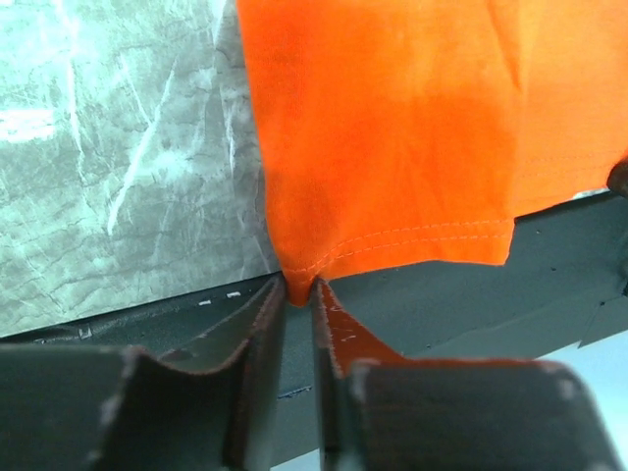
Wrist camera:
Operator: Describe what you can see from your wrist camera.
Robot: A dark gripper is pinching the corner of a piece of orange fabric with a stitched hem, which lies on a creased grey surface with a dark border.
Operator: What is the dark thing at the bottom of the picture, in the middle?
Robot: Your own gripper
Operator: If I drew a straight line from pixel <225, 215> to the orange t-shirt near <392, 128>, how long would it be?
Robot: They're about 0.064 m apart.
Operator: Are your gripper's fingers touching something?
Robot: Yes, they are.
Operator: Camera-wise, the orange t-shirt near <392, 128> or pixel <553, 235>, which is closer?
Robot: Looks like the orange t-shirt near <392, 128>.
